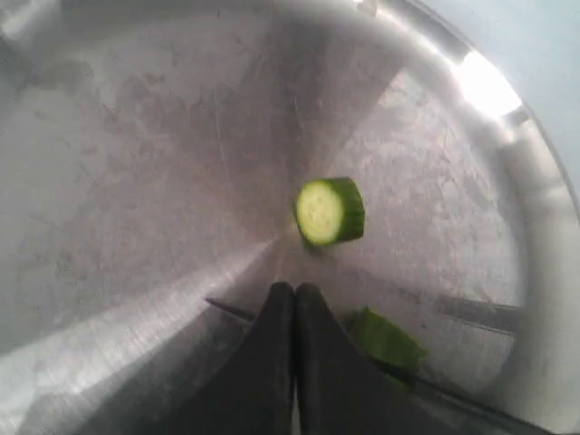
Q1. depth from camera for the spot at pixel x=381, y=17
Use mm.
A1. 214mm, roughly.

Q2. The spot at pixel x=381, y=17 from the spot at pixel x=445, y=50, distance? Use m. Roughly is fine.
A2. Approximately 0.03m.

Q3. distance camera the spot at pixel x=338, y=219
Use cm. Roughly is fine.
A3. Around 16cm.

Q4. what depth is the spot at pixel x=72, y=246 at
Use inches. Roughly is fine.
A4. Around 6in.

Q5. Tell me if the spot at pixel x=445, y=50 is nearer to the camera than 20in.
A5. Yep.

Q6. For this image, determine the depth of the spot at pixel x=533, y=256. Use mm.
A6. Roughly 193mm.

